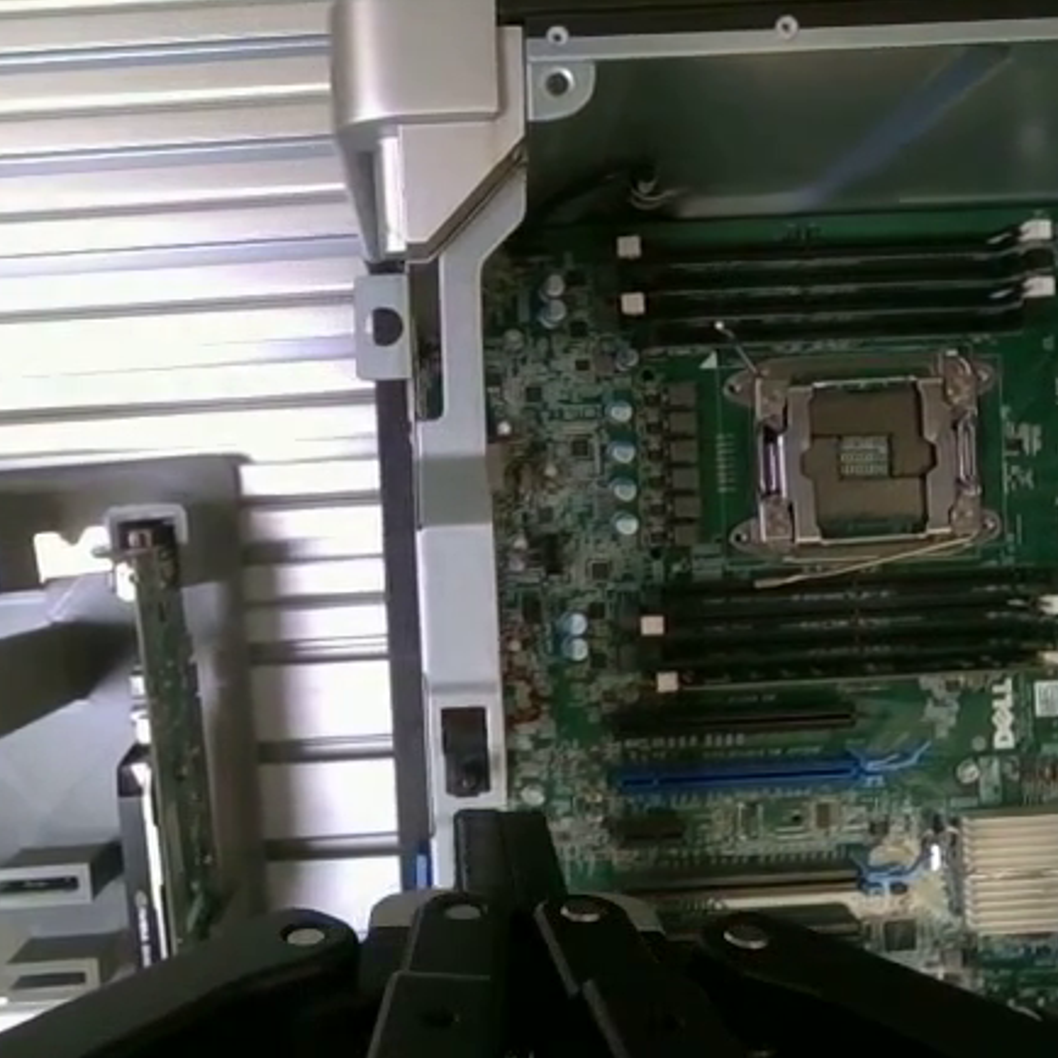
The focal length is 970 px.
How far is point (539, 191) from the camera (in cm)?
31.3
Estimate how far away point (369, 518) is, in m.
0.378
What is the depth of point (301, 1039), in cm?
10.2
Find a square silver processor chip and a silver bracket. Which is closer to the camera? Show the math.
Square silver processor chip: at (866, 437), depth ≈ 35.4 cm
Silver bracket: at (379, 291), depth ≈ 22.2 cm
Depths: 22.2 < 35.4
Closer: silver bracket
